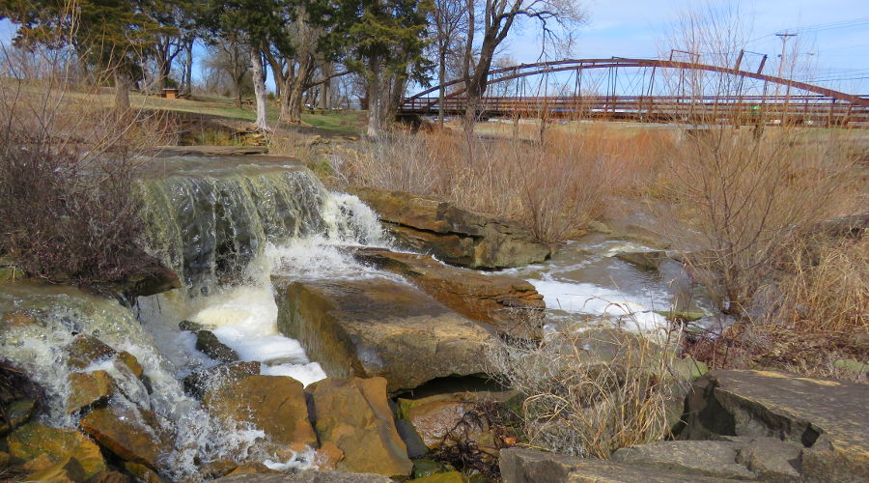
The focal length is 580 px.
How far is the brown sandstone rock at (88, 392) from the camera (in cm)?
350.6
